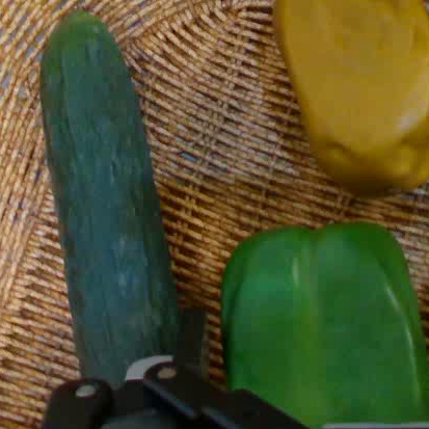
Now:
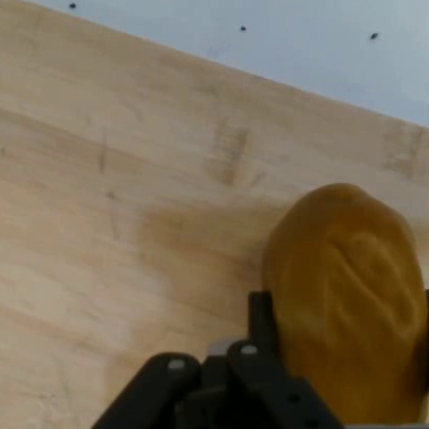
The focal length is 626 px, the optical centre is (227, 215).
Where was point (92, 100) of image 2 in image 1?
out of view
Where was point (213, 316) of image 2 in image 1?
out of view
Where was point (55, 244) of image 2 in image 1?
out of view
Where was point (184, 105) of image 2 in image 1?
out of view
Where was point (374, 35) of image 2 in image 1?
out of view
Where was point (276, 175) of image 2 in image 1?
out of view
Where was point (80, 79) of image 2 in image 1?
out of view
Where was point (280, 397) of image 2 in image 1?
on the gripper
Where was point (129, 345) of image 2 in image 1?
out of view
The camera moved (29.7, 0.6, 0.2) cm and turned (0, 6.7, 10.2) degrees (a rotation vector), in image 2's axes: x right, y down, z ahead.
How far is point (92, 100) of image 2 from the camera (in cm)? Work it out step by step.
In image 1: out of view, so can't triangulate
Depth ≈ 27.2 cm
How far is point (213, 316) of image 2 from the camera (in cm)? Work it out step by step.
In image 1: out of view, so can't triangulate
Depth ≈ 25.6 cm
